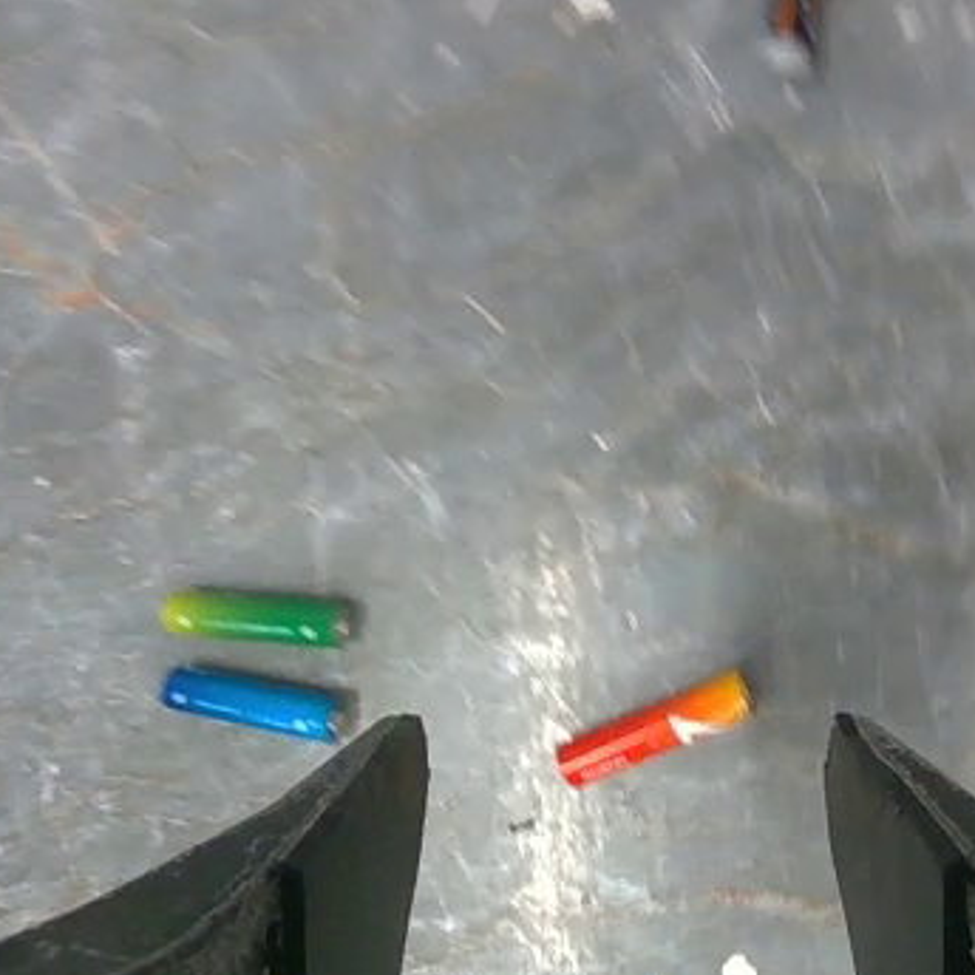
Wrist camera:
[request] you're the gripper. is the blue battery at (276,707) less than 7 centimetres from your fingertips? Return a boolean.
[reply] false
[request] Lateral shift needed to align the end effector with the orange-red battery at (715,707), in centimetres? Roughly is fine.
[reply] right 2 centimetres
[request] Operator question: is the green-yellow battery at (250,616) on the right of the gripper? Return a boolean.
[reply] false
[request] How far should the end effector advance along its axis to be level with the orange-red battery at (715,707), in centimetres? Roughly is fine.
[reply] 5 centimetres
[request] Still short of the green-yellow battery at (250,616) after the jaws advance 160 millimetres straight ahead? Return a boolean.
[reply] false
